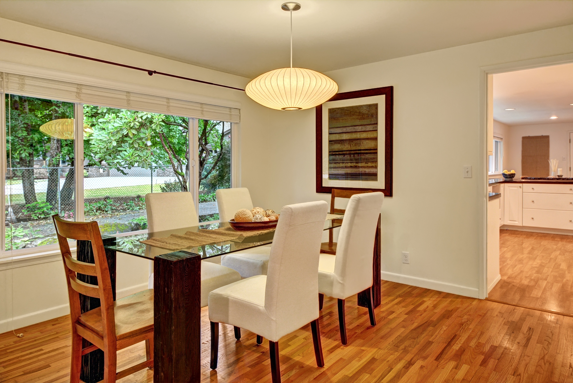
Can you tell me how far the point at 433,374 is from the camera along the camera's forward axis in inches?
81.4

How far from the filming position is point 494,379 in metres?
2.01

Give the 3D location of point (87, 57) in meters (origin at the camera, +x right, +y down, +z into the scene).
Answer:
(-1.63, -1.10, 3.04)

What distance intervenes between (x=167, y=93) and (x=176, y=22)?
980mm

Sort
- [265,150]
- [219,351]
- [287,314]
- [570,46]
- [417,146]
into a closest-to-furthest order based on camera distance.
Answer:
[287,314], [219,351], [570,46], [417,146], [265,150]

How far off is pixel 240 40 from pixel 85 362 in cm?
257

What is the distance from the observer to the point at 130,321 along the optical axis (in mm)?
1743

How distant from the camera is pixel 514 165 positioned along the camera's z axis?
9.30m

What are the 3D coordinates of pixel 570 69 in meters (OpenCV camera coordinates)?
(3.25, -1.39, 4.21)

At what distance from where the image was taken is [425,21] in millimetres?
2754

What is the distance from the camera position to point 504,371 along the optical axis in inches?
82.3

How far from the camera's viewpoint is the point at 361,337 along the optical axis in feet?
8.29

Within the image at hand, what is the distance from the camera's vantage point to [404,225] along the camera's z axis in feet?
12.2

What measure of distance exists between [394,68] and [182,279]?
308 cm

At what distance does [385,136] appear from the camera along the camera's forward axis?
3.78 meters

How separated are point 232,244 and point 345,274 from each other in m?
0.79

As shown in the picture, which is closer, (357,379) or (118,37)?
(357,379)

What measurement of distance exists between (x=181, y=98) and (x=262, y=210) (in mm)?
1691

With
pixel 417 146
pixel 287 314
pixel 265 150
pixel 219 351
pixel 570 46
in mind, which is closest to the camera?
pixel 287 314

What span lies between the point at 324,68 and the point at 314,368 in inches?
121

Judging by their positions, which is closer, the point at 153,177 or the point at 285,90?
the point at 285,90

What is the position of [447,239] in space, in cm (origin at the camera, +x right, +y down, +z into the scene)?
(151, 45, 348)

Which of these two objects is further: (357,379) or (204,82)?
(204,82)
